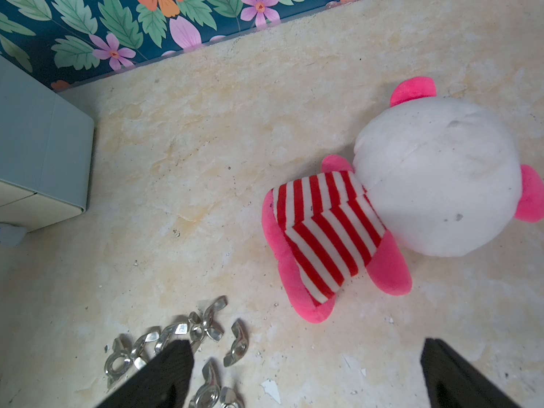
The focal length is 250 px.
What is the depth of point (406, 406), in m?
0.182
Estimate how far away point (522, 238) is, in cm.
20.1
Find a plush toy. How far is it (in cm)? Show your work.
Pixel: (438, 184)
Edges: (276, 258), (506, 131)
Apparent span = √((506 − 276)² + (258 − 131)²) = 263 px
Actual span ≈ 16.6 cm
Distance = focal length × actual span / apparent span = 250 × 16.6 / 263 = 15.8 cm
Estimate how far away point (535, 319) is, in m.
0.183
